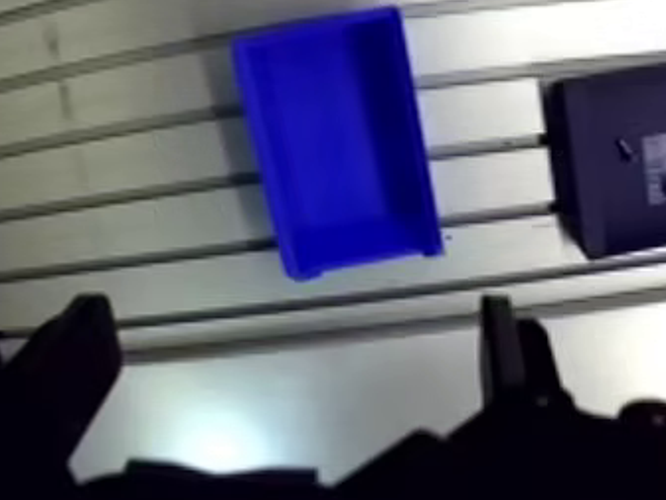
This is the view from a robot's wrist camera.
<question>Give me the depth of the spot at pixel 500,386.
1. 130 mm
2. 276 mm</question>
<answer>1</answer>
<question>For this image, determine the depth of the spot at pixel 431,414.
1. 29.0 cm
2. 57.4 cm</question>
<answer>2</answer>
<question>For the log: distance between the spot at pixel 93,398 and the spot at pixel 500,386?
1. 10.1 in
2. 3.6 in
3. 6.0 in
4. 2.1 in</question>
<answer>2</answer>
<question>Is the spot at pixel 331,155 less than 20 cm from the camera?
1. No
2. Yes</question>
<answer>1</answer>
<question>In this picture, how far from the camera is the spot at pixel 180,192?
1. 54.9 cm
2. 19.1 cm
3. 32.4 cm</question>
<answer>1</answer>
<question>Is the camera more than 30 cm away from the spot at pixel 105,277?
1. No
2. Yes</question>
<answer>2</answer>
